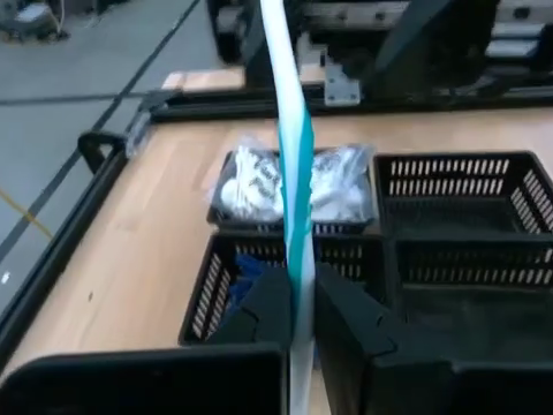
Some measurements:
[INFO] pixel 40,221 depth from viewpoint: 173.8 cm
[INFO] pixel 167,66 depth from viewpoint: 281.2 cm
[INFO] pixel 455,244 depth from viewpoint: 30.9 cm
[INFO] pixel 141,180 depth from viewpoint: 48.8 cm
